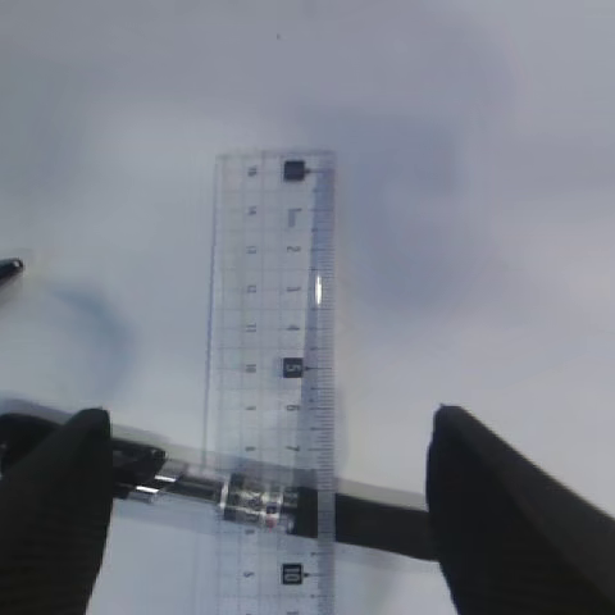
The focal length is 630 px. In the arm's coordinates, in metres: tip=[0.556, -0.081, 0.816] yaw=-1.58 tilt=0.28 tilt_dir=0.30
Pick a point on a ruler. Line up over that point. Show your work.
Ruler: pixel (269, 413)
Spot straight below the gripper: (281, 392)
Error right in the picture ~ -0.003 m
Error up in the picture ~ -0.005 m
Picture right, in the arm's axes = (cos(yaw), sin(yaw)) = (cos(-1.58), sin(-1.58)) = (-0.009, -1.000)
Picture up, in the arm's axes = (-sin(yaw), cos(yaw)) = (1.000, -0.009)
Move = error right * picture right + error up * picture up = -0.003 * (-0.009, -1.000) + (-0.005) * (1.000, -0.009) = (-0.005, 0.003) m
New position = tip + move = (0.556, -0.081) + (-0.005, 0.003) = (0.551, -0.078) m
Length of the move = sqrt((-0.005)**2 + 0.003**2) = 0.006 m
Already lined up (within 0.02 m)? 0.006 < 0.02, so yes
